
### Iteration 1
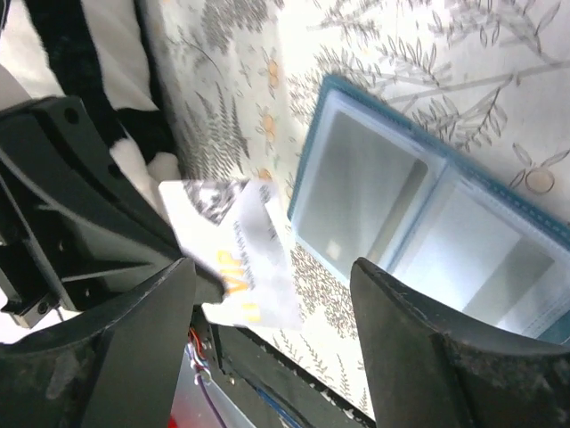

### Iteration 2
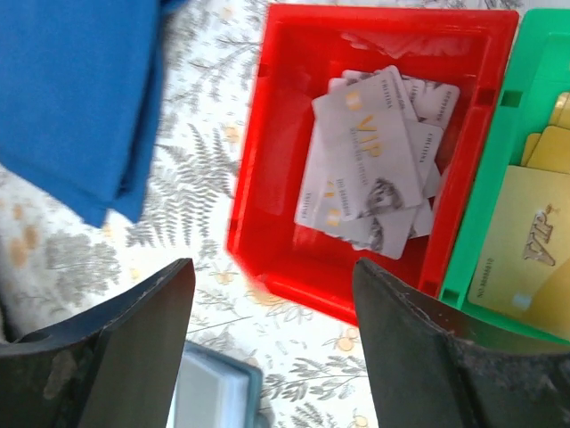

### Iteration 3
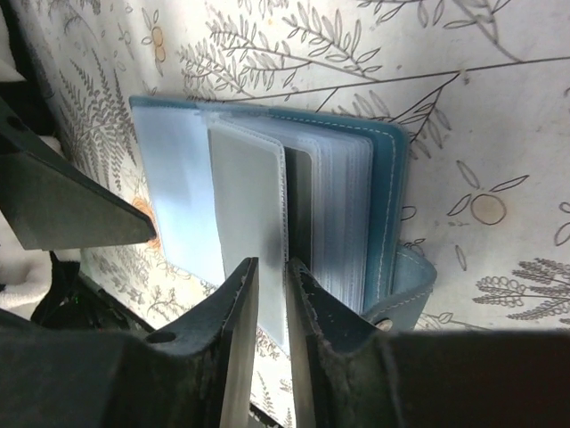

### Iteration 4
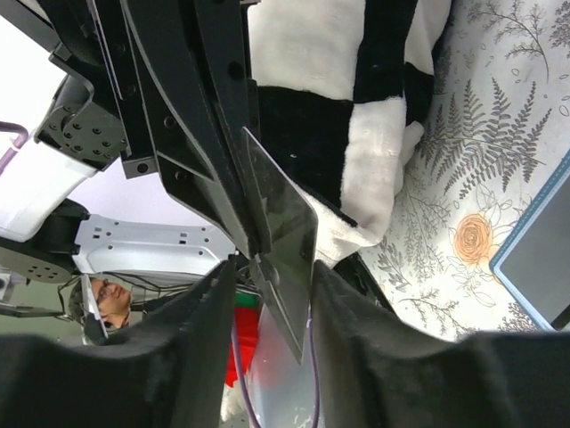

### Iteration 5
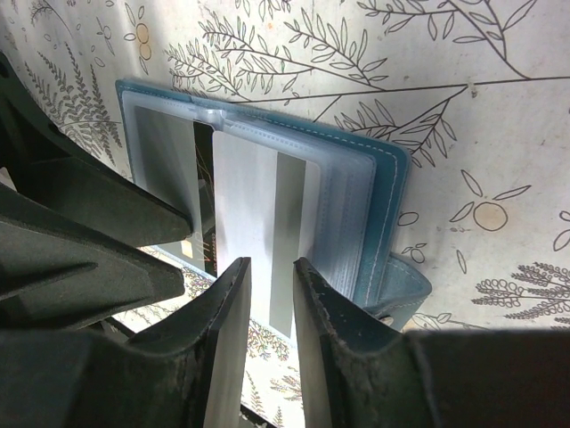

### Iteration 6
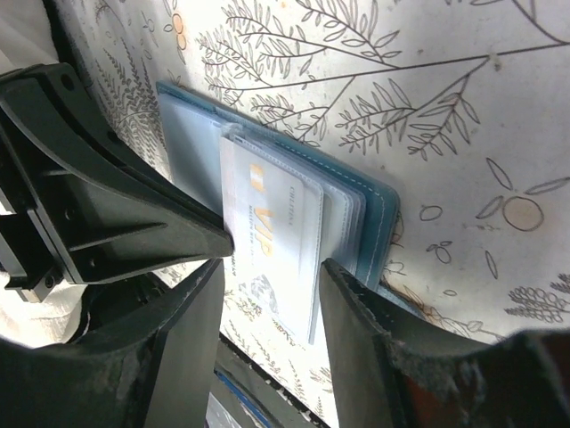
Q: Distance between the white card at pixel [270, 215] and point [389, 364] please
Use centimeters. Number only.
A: 11
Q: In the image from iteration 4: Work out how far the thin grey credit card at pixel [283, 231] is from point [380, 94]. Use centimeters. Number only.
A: 23
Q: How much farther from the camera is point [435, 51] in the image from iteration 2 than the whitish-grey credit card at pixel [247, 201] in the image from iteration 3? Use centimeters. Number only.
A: 5
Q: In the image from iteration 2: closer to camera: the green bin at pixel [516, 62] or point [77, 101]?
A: green bin at pixel [516, 62]
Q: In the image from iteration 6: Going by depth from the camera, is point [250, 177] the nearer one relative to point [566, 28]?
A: No
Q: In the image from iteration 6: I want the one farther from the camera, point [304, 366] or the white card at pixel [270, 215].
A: point [304, 366]
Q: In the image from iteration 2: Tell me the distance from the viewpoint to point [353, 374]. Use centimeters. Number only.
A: 29
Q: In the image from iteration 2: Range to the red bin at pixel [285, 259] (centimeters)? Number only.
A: 28
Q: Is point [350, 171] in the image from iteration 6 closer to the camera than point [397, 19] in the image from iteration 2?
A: Yes
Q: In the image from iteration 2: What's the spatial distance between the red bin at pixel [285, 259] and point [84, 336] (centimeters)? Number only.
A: 21
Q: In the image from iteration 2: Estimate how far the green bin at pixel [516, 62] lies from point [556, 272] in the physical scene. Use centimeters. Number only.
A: 12
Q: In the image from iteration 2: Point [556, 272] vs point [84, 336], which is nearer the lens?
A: point [84, 336]
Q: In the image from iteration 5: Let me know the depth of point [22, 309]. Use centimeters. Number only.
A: 15
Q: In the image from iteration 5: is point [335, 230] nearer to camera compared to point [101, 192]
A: Yes
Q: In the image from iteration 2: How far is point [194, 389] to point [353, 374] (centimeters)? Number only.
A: 14
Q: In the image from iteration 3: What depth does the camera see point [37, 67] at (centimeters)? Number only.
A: 32
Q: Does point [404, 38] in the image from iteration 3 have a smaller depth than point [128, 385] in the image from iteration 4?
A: No
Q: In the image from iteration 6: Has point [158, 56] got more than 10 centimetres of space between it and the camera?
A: Yes
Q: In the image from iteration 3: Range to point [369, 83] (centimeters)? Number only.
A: 12
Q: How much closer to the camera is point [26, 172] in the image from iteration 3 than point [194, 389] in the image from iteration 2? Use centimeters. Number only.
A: 17
